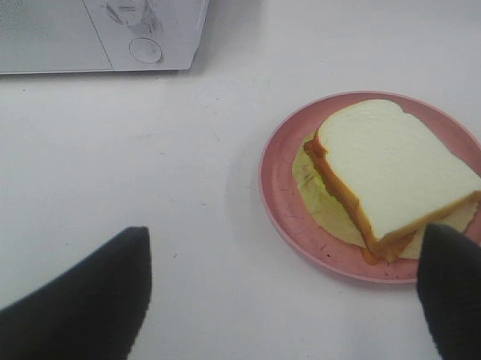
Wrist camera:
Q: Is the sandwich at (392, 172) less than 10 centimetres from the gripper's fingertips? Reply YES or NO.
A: NO
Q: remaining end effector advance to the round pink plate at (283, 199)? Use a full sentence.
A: In the pointing direction, the distance still to close between the jaws and the round pink plate at (283, 199) is 26.6 centimetres.
